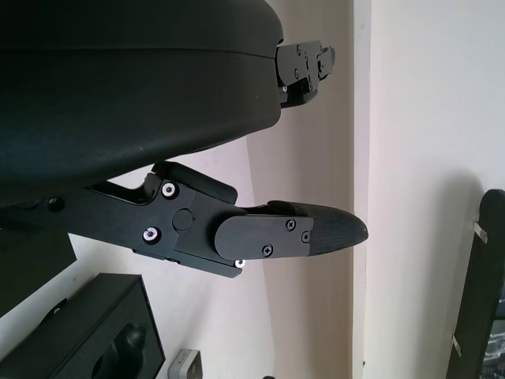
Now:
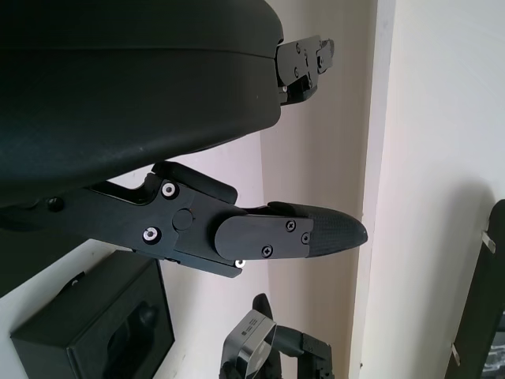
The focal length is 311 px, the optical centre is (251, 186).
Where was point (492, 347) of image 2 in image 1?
[491, 335]
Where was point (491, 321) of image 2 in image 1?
[488, 310]
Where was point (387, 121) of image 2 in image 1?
[372, 119]
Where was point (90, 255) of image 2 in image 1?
[72, 281]
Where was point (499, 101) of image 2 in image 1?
[480, 93]
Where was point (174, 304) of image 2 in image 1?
[167, 319]
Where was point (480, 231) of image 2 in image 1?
[471, 222]
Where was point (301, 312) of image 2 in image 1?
[301, 313]
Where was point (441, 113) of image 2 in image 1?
[424, 108]
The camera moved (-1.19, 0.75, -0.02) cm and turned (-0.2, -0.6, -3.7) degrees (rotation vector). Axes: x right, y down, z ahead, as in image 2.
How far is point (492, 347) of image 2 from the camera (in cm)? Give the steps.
Match in image 1: (491, 335)
Lens distortion: small
With the camera's turn undone = (491, 335) rotated by (0.2, 0.6, 3.7) degrees = (486, 350)
Shift in x = 486 - 492 = -6 px, too small to triangulate
Depth by eye ≈ 56.1 cm
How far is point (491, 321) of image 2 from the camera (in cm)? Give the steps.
Match in image 1: (488, 310)
Lens distortion: small
With the camera's turn undone = (488, 310) rotated by (0.2, 0.6, 3.7) degrees = (484, 325)
Shift in x = 484 - 491 = -7 px, too small to triangulate
Depth by eye ≈ 54.5 cm
